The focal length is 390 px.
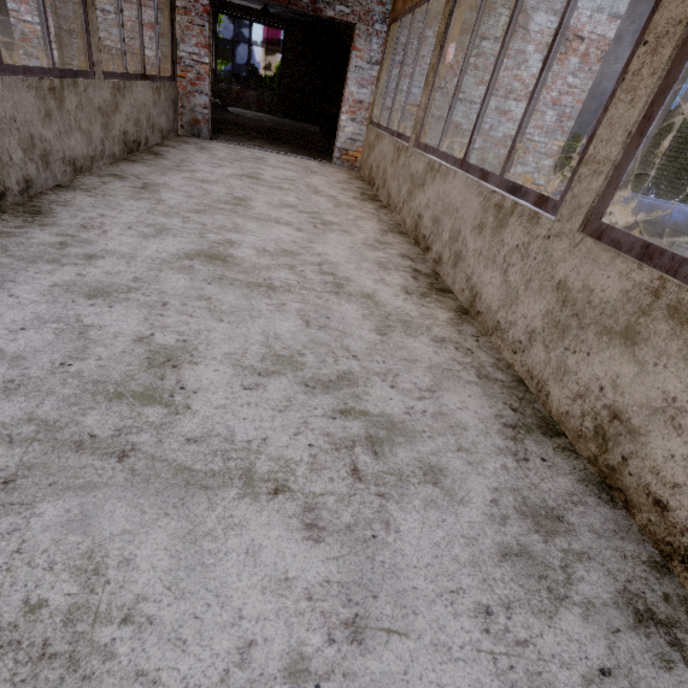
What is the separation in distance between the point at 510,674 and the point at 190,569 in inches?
34.2

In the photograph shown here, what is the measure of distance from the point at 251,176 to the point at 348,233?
2.22 metres

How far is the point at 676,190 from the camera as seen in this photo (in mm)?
24236

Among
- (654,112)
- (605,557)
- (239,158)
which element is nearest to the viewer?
(605,557)

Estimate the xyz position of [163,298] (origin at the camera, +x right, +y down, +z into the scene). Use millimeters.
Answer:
(-1025, -258, 2167)

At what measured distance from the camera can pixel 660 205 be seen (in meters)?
6.82

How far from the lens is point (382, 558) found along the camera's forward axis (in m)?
1.16

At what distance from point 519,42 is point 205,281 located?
25.8ft

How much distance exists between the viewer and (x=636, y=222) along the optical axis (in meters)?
6.78

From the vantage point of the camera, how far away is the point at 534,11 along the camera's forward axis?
679 cm

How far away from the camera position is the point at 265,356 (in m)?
1.90

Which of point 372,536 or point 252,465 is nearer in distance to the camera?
point 372,536

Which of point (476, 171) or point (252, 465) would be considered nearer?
point (252, 465)

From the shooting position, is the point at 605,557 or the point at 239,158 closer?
the point at 605,557

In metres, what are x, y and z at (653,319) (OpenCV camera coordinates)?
(1.20, -0.09, 1.52)

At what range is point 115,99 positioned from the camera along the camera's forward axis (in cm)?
440

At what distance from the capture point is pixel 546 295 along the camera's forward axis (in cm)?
211

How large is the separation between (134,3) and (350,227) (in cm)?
569

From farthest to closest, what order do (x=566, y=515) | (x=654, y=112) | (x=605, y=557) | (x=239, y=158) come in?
(x=239, y=158) → (x=654, y=112) → (x=566, y=515) → (x=605, y=557)

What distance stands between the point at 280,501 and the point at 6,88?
3492 mm

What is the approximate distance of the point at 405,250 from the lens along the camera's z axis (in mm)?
3883

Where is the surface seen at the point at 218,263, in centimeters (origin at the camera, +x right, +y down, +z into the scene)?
(-89, -57, 272)

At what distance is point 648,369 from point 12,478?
7.29ft
